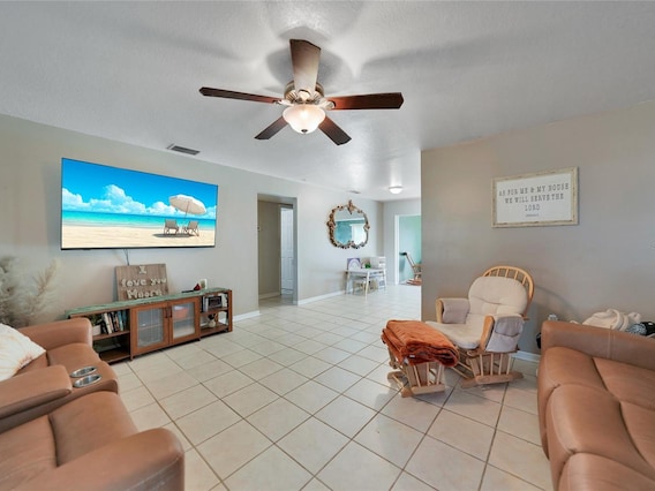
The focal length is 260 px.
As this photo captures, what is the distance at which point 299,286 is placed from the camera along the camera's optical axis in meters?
5.11

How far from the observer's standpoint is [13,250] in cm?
232

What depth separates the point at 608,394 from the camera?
1.32 metres

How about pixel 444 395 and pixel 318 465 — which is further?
pixel 444 395

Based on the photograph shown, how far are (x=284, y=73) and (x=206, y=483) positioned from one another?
8.13 ft

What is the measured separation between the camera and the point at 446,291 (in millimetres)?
3215

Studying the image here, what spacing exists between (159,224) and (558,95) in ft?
13.4

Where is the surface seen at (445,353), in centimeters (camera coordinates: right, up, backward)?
(89, -81, -196)

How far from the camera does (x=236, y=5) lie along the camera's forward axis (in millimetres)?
1263

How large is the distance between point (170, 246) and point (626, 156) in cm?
473

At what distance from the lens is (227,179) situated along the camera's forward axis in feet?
12.7

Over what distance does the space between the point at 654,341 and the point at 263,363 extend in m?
2.94

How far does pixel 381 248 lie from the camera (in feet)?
24.7

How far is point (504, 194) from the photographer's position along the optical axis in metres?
2.80

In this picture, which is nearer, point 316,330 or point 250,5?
point 250,5

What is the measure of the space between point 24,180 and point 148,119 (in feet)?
4.18

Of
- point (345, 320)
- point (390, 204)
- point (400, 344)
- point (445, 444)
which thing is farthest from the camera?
point (390, 204)

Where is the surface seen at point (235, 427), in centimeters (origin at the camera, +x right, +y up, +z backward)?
(-62, -122, -173)

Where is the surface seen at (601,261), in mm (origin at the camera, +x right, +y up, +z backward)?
(2473, -141, -2372)

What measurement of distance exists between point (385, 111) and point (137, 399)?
3.13 metres

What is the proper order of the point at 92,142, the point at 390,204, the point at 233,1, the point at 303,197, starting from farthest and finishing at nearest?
the point at 390,204
the point at 303,197
the point at 92,142
the point at 233,1

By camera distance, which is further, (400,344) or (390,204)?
(390,204)

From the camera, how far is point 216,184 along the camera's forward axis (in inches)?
144
